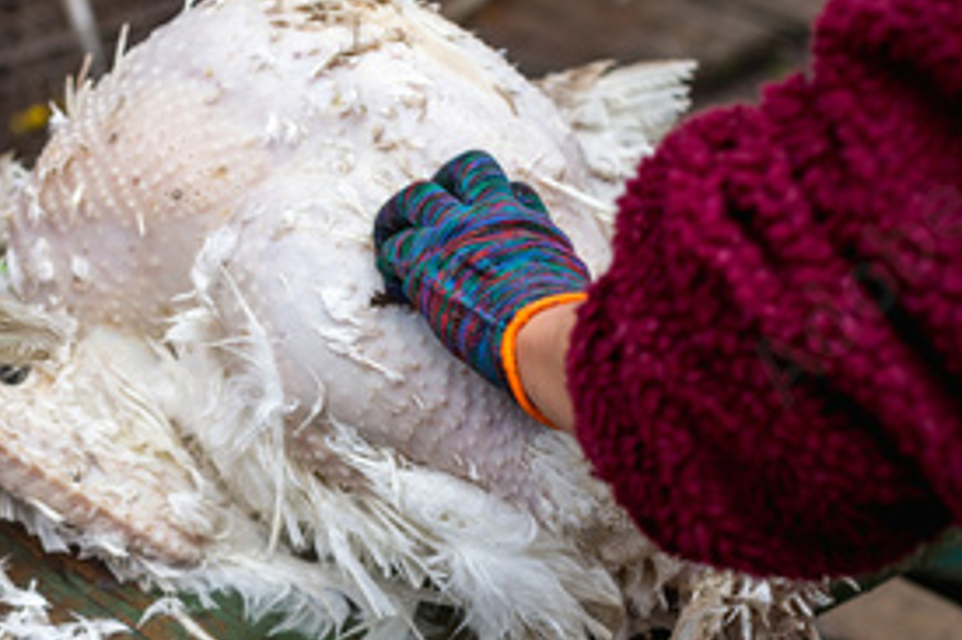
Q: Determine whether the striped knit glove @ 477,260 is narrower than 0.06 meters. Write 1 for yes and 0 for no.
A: 0
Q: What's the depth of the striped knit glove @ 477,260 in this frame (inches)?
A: 53.3 inches.
